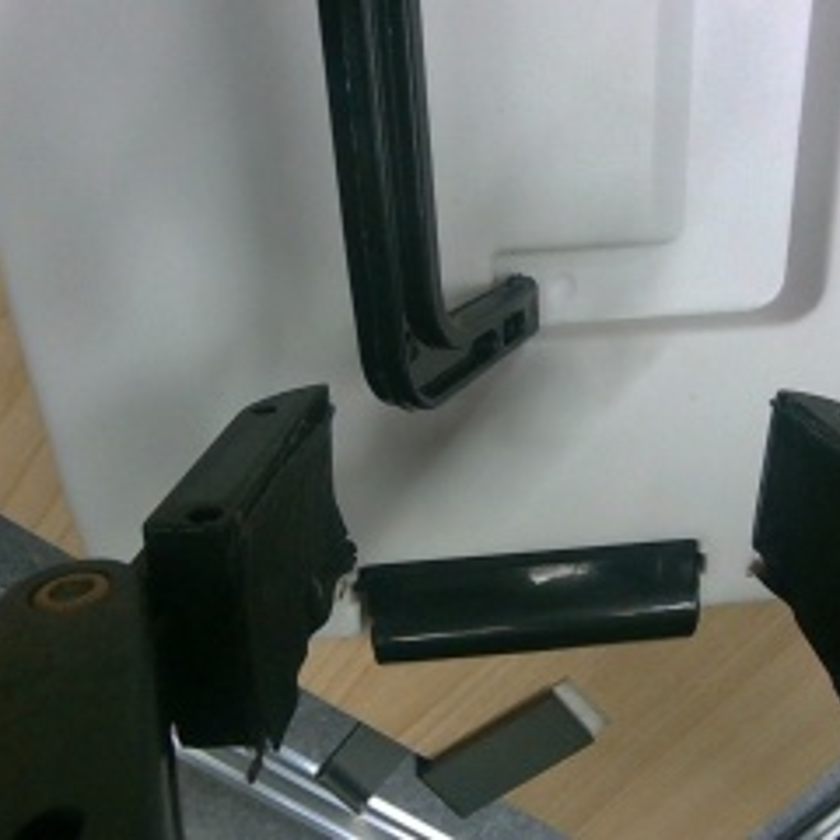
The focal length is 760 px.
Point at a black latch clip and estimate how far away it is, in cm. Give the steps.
Pixel: (537, 600)
Edges: (360, 616), (699, 588)
Size in the image = √((699 − 360)² + (616 − 588)²) = 340 px
Physical size ≈ 6.7 cm
Depth = focal length × physical size / size in the image = 760 × 6.7 / 340 = 15.0 cm
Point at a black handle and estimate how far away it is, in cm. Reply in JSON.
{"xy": [393, 229], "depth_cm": 8.6}
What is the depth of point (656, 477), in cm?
14.5
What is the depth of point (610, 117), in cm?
12.3
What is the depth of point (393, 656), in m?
0.150
